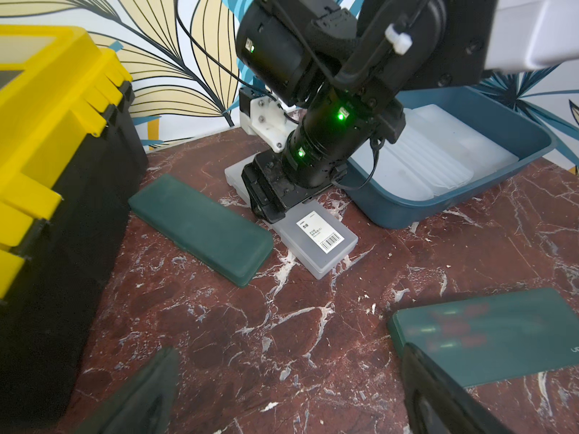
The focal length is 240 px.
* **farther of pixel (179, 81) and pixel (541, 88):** pixel (541, 88)
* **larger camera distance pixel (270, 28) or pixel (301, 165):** pixel (301, 165)
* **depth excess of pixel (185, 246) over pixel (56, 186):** 104 millimeters
